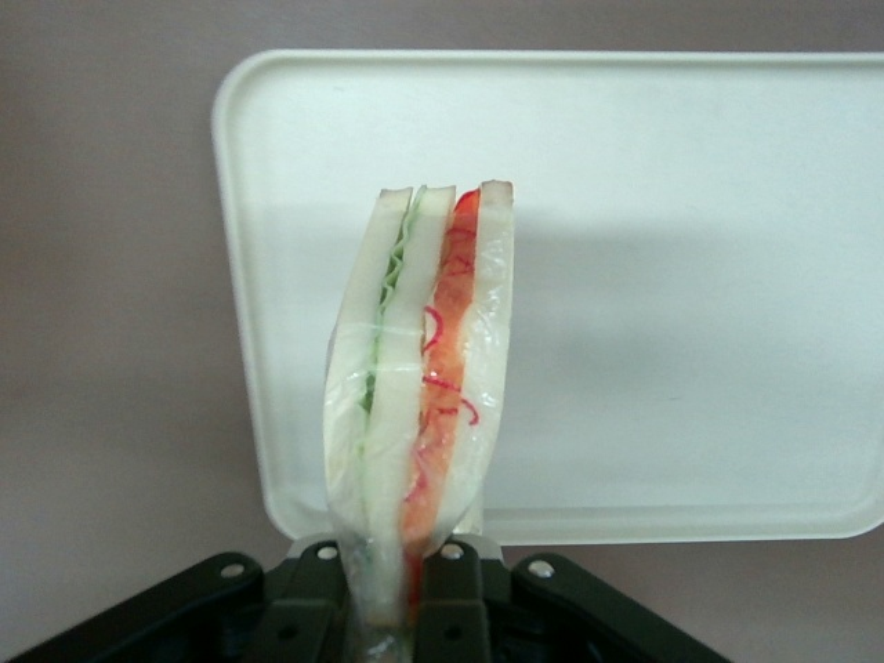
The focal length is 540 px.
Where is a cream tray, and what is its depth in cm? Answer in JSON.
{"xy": [663, 276], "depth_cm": 27.9}
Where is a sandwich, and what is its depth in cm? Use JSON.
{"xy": [421, 401], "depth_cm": 13.8}
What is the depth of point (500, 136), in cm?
25.4
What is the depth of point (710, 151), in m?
0.258
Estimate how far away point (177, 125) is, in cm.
25.0
